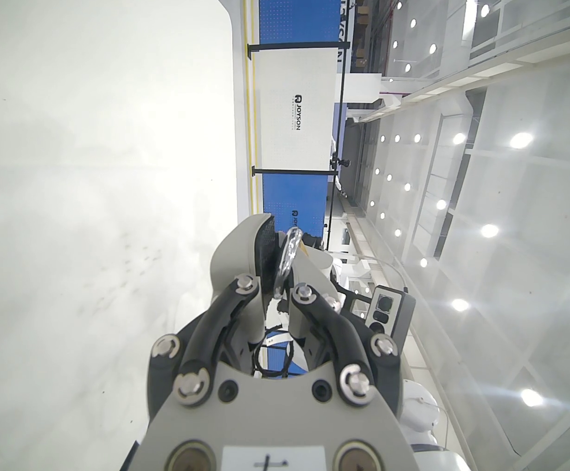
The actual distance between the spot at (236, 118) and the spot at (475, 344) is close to 555 cm.
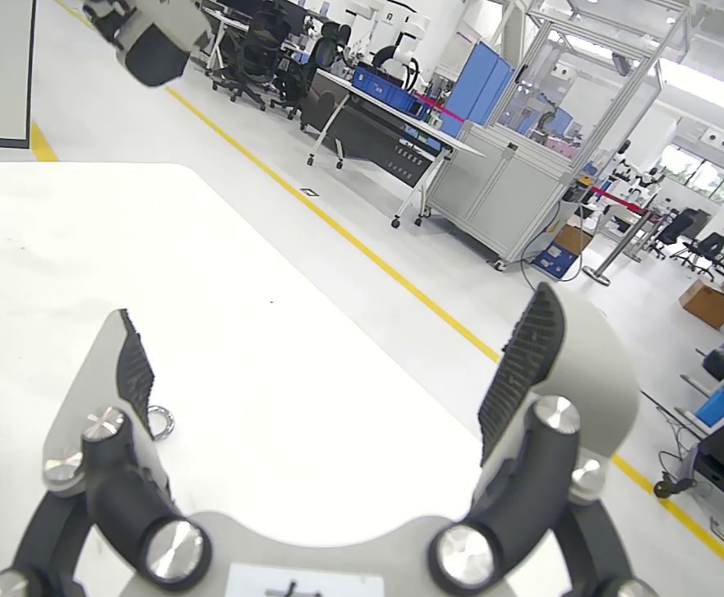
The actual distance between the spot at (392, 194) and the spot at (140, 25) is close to 375 cm.
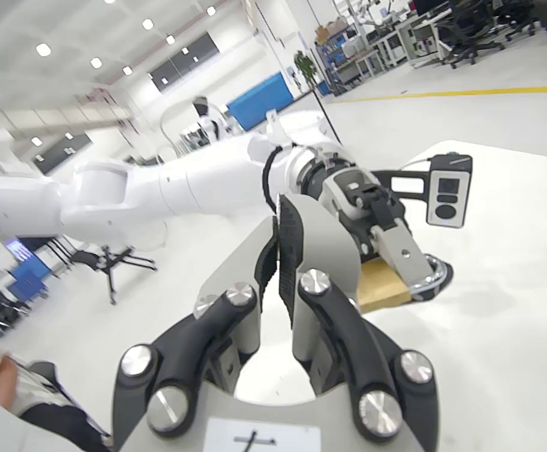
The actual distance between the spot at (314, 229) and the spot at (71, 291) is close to 537 cm.
